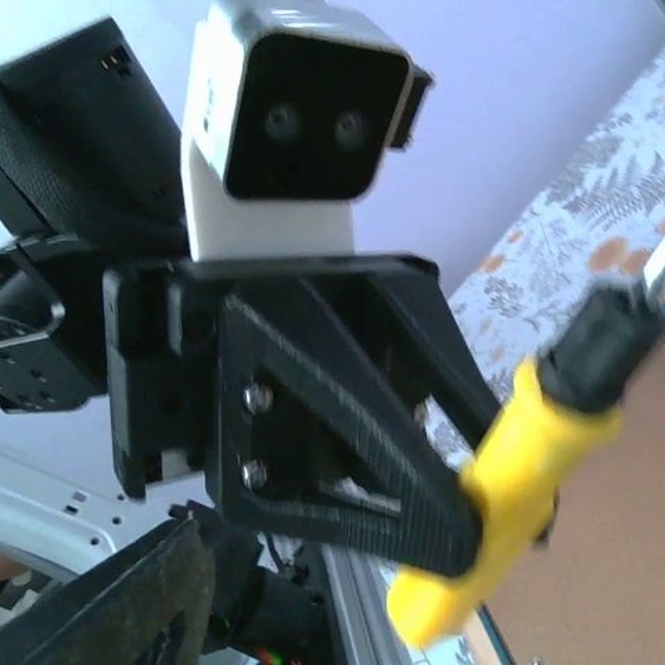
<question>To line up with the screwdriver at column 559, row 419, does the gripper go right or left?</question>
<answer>right</answer>
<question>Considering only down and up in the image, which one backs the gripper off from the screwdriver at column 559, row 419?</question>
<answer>down</answer>
